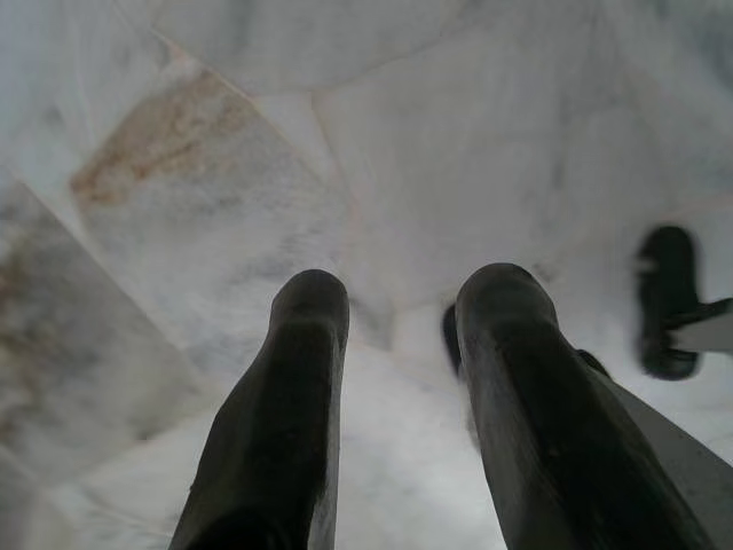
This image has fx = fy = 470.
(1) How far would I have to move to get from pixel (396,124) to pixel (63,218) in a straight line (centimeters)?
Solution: roughly 46.5 centimeters
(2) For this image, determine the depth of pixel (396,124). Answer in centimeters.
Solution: roughly 57.4 centimeters
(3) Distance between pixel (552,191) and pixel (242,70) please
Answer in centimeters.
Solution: roughly 41.7 centimeters
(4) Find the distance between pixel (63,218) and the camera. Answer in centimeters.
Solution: roughly 62.2 centimeters
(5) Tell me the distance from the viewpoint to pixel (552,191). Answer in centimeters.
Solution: roughly 56.6 centimeters
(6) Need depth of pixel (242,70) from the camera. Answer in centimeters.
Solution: roughly 58.2 centimeters
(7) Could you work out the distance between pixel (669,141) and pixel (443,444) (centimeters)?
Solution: roughly 46.7 centimeters
